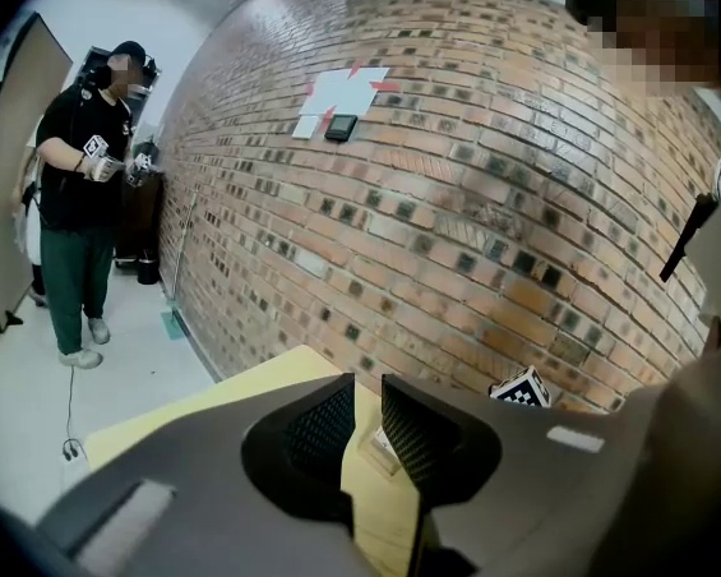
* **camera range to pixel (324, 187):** 53.5 centimeters
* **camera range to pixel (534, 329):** 34.5 centimeters
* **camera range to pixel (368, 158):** 46.9 centimeters
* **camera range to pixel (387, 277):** 48.4 centimeters
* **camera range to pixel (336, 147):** 50.5 centimeters
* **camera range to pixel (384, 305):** 49.5 centimeters
